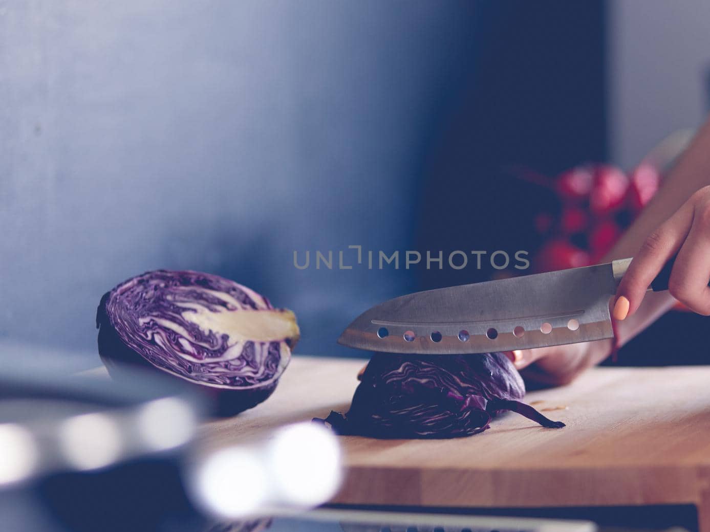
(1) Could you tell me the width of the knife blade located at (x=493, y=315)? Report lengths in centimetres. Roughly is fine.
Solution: roughly 4cm
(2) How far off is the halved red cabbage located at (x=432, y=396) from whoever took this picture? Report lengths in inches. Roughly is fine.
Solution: 32in.
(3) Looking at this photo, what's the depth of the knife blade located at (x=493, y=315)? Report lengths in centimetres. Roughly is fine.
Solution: Depth: 80cm.
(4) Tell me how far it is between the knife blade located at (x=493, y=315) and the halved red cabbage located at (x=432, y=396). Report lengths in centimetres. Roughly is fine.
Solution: The distance is about 6cm.
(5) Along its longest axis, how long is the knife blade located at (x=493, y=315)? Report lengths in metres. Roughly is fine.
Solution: Probably 0.17m.
